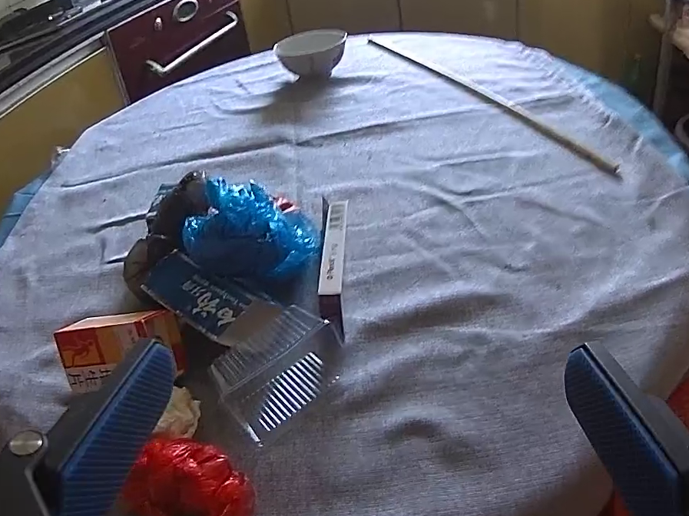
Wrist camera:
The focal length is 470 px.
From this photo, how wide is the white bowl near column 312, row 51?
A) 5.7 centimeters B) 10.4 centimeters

B)

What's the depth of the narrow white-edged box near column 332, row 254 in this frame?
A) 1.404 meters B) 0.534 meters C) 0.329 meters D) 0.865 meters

C)

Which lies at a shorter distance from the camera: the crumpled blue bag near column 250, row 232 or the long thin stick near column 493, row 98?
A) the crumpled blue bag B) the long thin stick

A)

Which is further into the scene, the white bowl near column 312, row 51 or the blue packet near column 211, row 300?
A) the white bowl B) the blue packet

A)

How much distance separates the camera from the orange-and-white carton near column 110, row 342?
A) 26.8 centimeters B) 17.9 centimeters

A)

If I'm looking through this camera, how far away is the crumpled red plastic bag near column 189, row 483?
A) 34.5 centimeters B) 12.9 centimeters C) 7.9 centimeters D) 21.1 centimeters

D)

